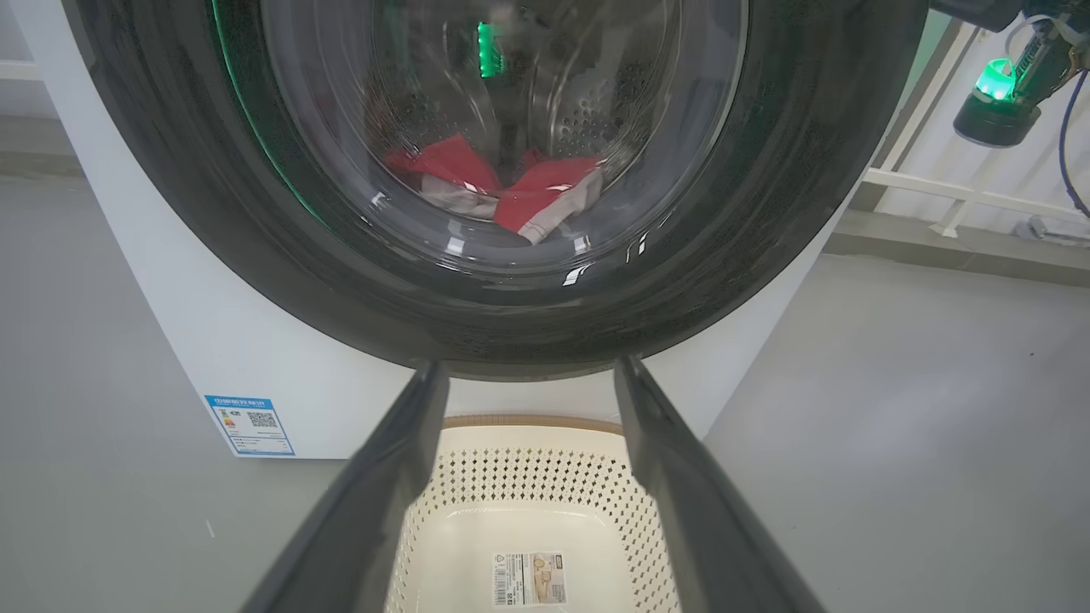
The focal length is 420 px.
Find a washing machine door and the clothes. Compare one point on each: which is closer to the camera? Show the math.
Washing machine door: pixel (477, 331), depth ≈ 36.1 cm
Clothes: pixel (520, 191), depth ≈ 41.7 cm
Compare the depths: 36.1 < 41.7
Closer to the camera: washing machine door
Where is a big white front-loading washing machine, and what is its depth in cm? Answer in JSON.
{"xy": [255, 340], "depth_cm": 40.0}
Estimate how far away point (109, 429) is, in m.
0.530
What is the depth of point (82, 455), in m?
0.497
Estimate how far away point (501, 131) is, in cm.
38.6
